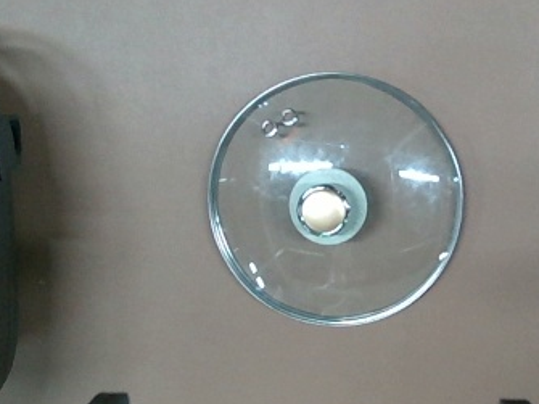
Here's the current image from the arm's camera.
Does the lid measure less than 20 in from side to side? yes
